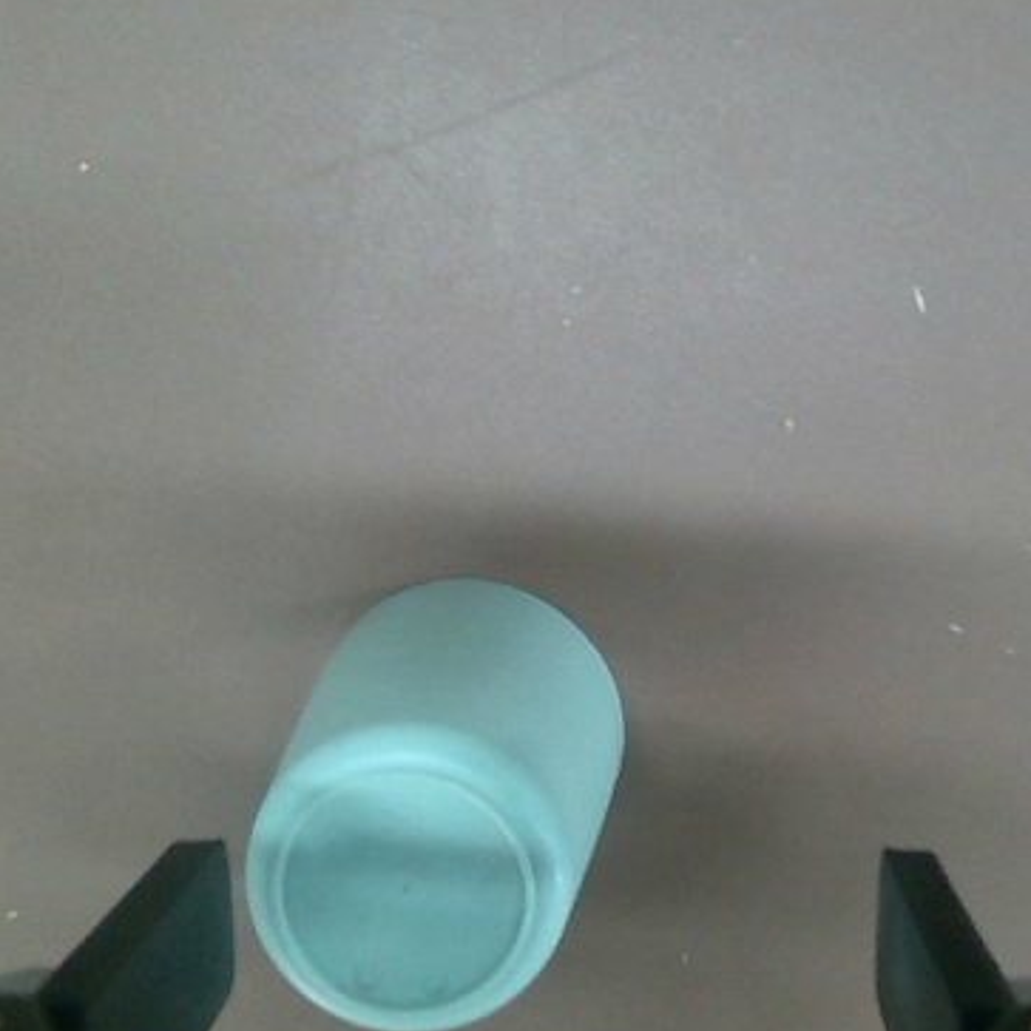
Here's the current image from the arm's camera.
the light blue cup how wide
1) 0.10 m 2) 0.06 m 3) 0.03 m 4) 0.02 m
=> 2) 0.06 m
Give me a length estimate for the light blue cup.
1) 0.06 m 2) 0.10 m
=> 2) 0.10 m
